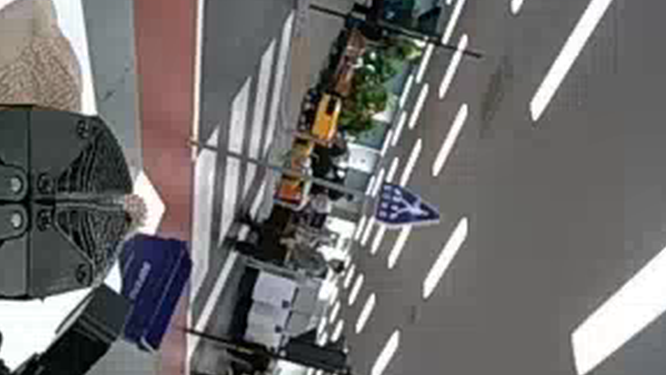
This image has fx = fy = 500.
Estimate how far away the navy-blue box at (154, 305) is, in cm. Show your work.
Real span ≈ 57.6 cm
Edge pixels: (154, 234), (154, 348)
Span in pixels = 348 − 234 = 114 px
Depth = focal length × real span ÷ span in pixels = 500 × 57.6 ÷ 114 = 252.6 cm
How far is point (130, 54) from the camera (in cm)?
257.9
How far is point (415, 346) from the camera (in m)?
6.125
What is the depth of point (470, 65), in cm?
757.7
